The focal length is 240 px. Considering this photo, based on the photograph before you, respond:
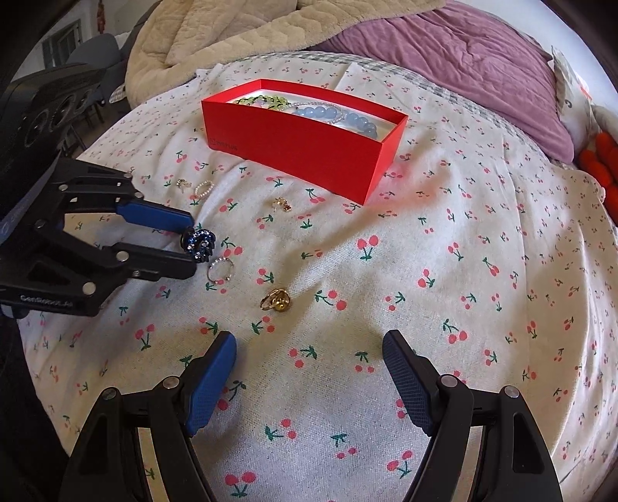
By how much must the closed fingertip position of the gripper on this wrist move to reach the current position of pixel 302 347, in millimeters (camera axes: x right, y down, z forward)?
(-5, 2, -14)

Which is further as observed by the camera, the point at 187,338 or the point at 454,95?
the point at 454,95

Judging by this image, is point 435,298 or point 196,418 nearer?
point 196,418

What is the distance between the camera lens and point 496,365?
10.7 cm

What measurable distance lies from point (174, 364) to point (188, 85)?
1.915 feet

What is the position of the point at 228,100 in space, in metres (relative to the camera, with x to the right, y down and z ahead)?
(-0.086, -0.180, 0.193)

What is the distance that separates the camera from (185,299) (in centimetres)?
12.8

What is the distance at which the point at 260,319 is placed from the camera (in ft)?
0.412

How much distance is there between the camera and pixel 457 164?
20.8 cm

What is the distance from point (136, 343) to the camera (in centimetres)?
10.8

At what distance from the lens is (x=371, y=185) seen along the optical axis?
0.168 metres

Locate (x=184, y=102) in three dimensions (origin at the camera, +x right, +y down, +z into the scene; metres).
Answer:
(-0.229, -0.309, 0.308)

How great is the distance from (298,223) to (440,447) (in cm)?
14.8

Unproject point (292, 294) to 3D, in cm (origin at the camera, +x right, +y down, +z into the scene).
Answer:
(-1.0, 1.3, 13.4)

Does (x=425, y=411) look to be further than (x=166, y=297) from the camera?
No

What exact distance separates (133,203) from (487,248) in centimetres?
27.0

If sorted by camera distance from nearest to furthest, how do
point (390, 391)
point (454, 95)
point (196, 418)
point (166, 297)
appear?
1. point (196, 418)
2. point (390, 391)
3. point (166, 297)
4. point (454, 95)

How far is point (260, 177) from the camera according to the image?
0.598 feet

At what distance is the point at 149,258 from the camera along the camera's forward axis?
0.107 metres

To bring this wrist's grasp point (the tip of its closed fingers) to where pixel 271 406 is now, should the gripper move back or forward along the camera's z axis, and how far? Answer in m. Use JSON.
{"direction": "back", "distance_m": 0.033}

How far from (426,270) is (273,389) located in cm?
11.7

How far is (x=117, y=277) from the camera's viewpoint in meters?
0.090

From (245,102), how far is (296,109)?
6.1 cm

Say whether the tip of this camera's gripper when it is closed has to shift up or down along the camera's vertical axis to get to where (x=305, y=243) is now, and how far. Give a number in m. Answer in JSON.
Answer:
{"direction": "up", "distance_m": 0.054}

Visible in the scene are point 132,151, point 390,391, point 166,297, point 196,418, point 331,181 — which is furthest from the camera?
point 132,151

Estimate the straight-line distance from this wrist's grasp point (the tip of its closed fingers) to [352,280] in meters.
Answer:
0.040

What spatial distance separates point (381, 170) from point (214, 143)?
16.7 cm
